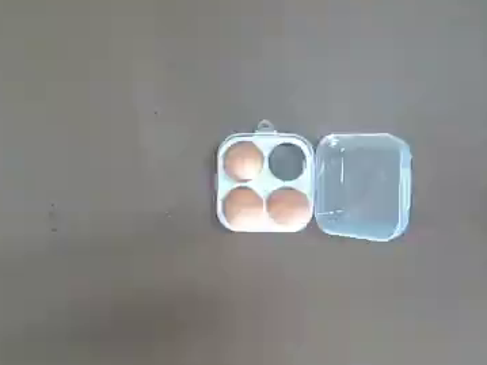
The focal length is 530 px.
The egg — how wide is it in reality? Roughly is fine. The egg has a width of 4 centimetres.
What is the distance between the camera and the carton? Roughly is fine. The carton appears at a camera distance of 56 centimetres.
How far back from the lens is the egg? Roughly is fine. The camera sees the egg at a depth of 55 centimetres.
